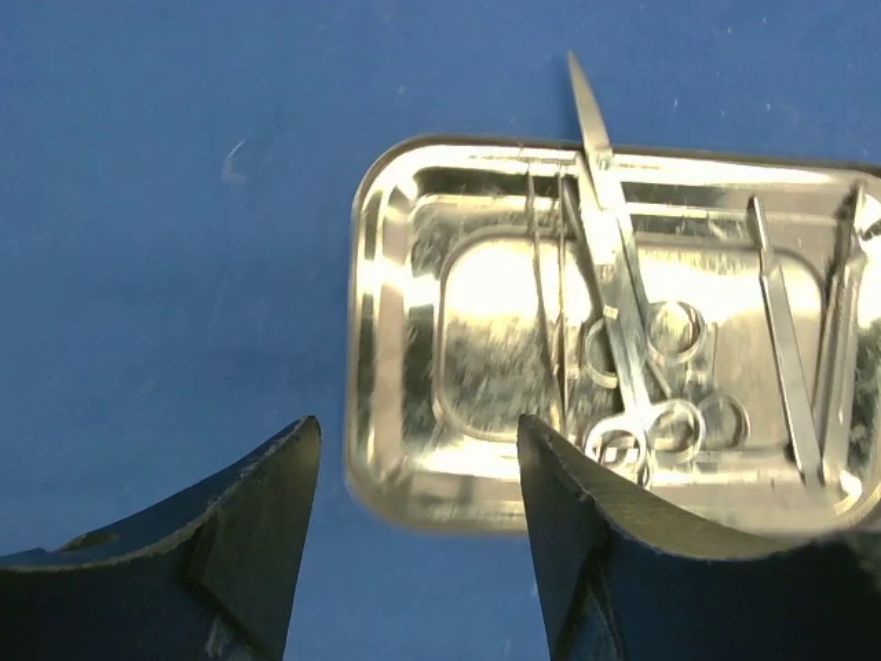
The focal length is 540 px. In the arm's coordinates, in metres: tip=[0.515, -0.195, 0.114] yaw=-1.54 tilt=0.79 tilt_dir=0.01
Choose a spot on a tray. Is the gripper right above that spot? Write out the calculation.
Tray: pixel (448, 368)
Spot straight below the gripper: (424, 379)
Error right in the picture ≈ 0.010 m
Error up in the picture ≈ 0.005 m
Picture right, in the arm's axes = (cos(yaw), sin(yaw)) = (cos(-1.54), sin(-1.54)) = (0.031, -1.000)
Picture up, in the arm's axes = (-sin(yaw), cos(yaw)) = (1.000, 0.031)
Move = error right × picture right + error up × picture up = 0.010 × (0.031, -1.000) + 0.005 × (1.000, 0.031) = (0.005, -0.010) m
Target = tip + move = (0.515, -0.195) + (0.005, -0.010) = (0.520, -0.205) m
Distance to move = √(0.005² + (-0.010)²) = 0.011 m
Lined up (within 0.02 m)? 0.011 < 0.02, so yes
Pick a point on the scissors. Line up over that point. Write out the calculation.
Scissors: pixel (603, 237)
Spot straight below the gripper: (424, 379)
Error right in the picture ≈ 0.077 m
Error up in the picture ≈ 0.062 m
Picture right, in the arm's axes = (cos(yaw), sin(yaw)) = (cos(-1.54), sin(-1.54)) = (0.031, -1.000)
Picture up, in the arm's axes = (-sin(yaw), cos(yaw)) = (1.000, 0.031)
Move = error right × picture right + error up × picture up = 0.077 × (0.031, -1.000) + 0.062 × (1.000, 0.031) = (0.064, -0.075) m
Target = tip + move = (0.515, -0.195) + (0.064, -0.075) = (0.579, -0.270) m
Distance to move = √(0.064² + (-0.075)²) = 0.099 m
Lined up already (within 0.02 m)? 0.099 ≥ 0.02, so no
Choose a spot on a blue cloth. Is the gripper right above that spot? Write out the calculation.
Blue cloth: pixel (175, 313)
Spot straight below the gripper: (424, 379)
Error right in the picture ≈ -0.108 m
Error up in the picture ≈ 0.029 m
Picture right, in the arm's axes = (cos(yaw), sin(yaw)) = (cos(-1.54), sin(-1.54)) = (0.031, -1.000)
Picture up, in the arm's axes = (-sin(yaw), cos(yaw)) = (1.000, 0.031)
Move = error right × picture right + error up × picture up = -0.108 × (0.031, -1.000) + 0.029 × (1.000, 0.031) = (0.026, 0.109) m
Target = tip + move = (0.515, -0.195) + (0.026, 0.109) = (0.541, -0.086) m
Distance to move = √(0.026² + 0.109²) = 0.112 m
Lined up (within 0.02 m)? 0.112 ≥ 0.02, so no
